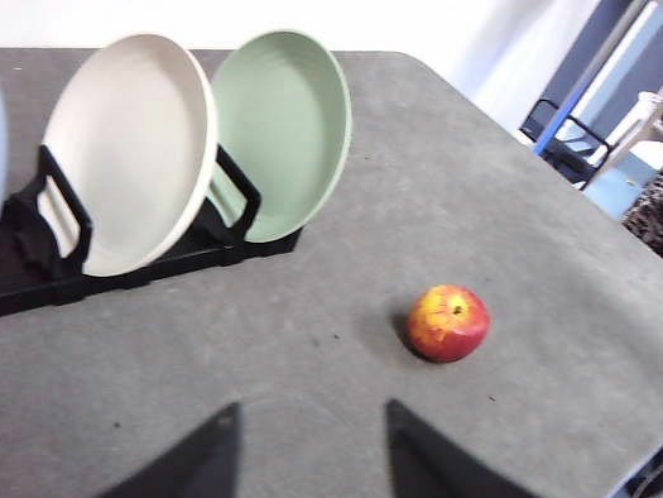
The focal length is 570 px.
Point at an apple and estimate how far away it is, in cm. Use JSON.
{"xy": [448, 319], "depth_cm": 53.6}
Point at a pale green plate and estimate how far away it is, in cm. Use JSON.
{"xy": [280, 87], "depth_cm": 56.7}
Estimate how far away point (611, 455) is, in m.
0.569
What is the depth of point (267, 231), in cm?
55.9
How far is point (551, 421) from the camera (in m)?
0.573
